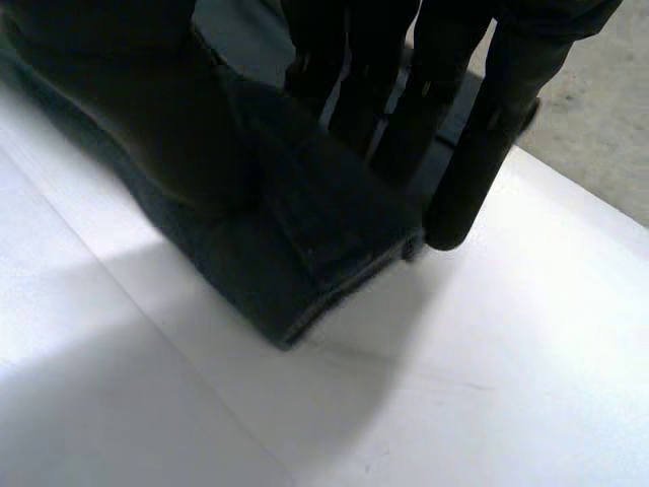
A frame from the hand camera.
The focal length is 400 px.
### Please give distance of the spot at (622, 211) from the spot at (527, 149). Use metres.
0.134 metres

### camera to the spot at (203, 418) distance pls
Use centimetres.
13.9 centimetres

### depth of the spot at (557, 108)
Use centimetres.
49.6 centimetres

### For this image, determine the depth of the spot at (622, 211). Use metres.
0.487 metres

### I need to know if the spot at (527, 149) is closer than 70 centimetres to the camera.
yep

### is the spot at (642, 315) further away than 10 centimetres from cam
yep

